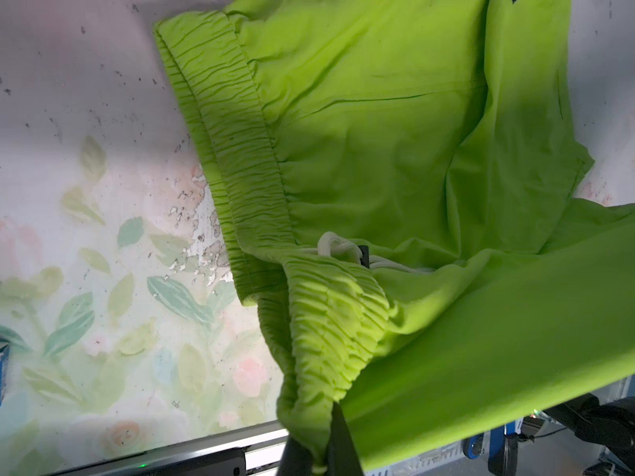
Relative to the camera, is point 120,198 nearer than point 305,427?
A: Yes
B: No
B
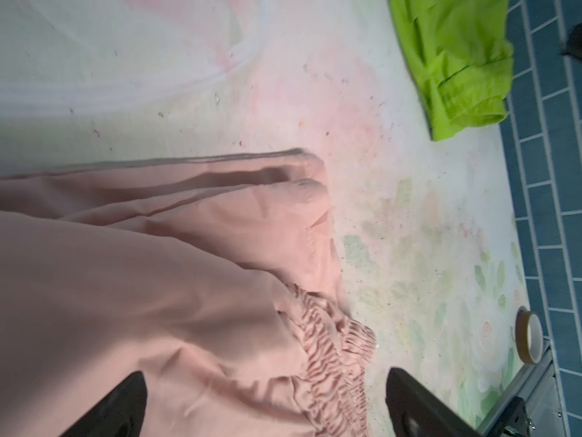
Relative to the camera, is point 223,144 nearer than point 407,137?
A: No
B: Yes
B
